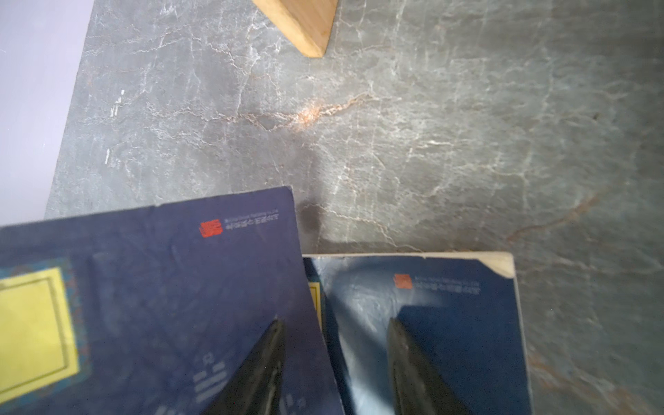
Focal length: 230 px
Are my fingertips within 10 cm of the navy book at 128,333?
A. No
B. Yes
B

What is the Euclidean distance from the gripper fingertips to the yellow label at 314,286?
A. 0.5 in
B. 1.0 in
B

